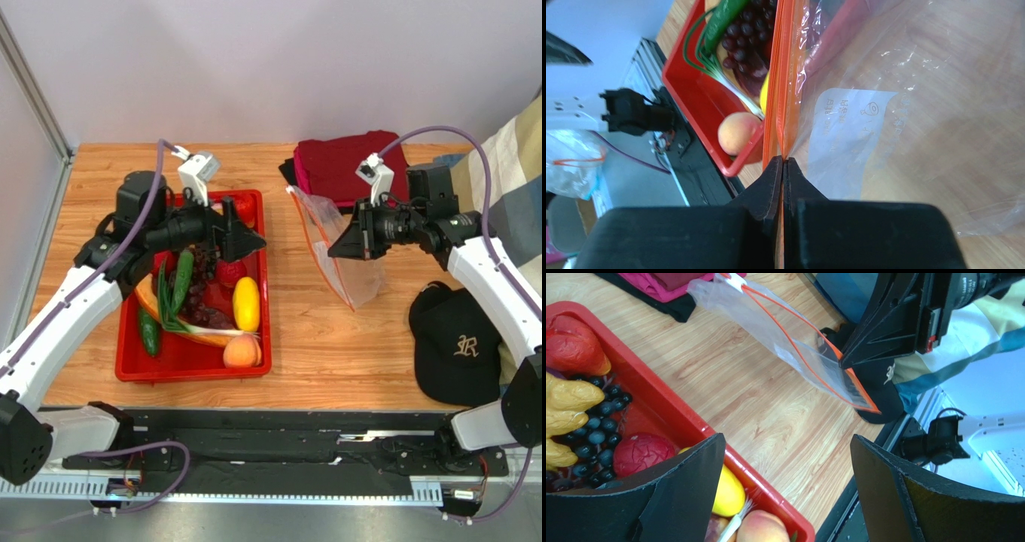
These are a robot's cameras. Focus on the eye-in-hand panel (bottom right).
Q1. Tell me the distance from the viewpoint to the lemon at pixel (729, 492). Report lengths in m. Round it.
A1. 0.32

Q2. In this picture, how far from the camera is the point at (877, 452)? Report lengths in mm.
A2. 110

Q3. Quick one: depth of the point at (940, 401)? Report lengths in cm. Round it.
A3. 74

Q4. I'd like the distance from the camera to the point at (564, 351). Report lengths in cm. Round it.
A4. 25

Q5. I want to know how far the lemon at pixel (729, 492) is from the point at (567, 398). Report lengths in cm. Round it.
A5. 20

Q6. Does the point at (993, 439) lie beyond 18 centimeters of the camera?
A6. yes

